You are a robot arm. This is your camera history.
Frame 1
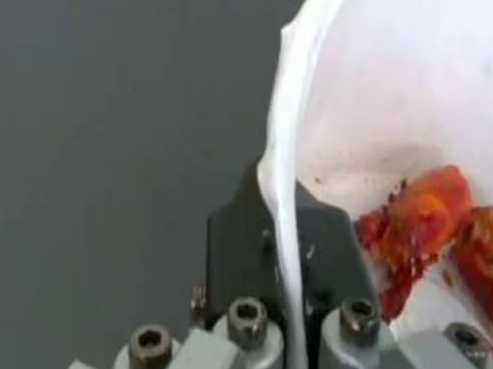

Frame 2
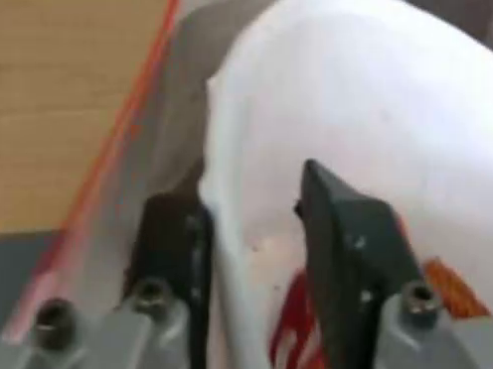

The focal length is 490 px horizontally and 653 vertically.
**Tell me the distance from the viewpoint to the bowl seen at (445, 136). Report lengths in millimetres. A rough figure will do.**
188

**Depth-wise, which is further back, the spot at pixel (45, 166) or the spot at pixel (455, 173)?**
spot at pixel (45, 166)

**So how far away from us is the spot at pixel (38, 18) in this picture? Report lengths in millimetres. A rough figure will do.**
526

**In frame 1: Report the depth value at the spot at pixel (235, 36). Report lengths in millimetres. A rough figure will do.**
378

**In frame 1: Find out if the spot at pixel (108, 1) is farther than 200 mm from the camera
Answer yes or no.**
Yes.

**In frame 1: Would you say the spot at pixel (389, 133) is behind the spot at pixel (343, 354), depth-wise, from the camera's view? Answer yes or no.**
Yes.

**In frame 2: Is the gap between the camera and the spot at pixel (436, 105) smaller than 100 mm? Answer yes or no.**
No.

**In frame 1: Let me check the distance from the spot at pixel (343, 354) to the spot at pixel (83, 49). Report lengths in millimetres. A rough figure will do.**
280

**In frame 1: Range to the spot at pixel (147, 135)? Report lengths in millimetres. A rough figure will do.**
314

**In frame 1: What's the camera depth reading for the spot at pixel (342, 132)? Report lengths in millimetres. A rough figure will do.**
211

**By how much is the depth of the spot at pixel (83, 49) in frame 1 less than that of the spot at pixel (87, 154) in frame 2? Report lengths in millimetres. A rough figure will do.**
133

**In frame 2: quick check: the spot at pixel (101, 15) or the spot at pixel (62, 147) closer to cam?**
spot at pixel (62, 147)

